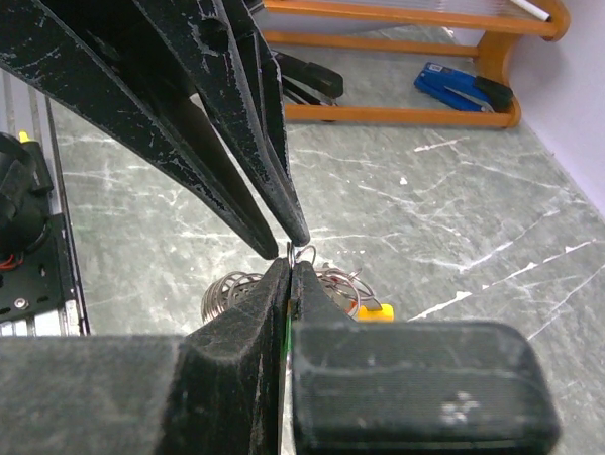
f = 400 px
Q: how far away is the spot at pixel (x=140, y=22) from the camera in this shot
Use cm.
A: Approximately 11.3 centimeters.
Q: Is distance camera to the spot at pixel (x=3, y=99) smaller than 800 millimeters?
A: Yes
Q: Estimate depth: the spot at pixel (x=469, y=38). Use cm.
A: 72.4 centimeters from the camera.
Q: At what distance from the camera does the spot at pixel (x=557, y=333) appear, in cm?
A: I'd estimate 49.2 centimeters.
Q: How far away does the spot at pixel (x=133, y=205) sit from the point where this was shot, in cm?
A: Roughly 49.9 centimeters from the viewpoint.
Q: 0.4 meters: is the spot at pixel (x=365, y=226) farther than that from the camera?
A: Yes
